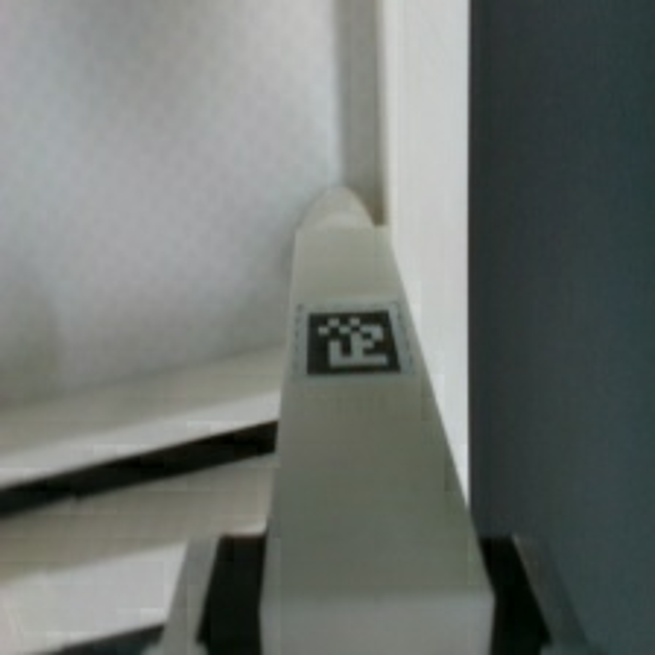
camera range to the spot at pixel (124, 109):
17.8 cm.
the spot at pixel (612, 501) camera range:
22.9 cm.
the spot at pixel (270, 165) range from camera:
18.5 cm.
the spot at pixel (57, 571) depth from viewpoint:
18.6 cm.
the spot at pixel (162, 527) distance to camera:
19.3 cm.
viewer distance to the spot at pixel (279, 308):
19.7 cm.
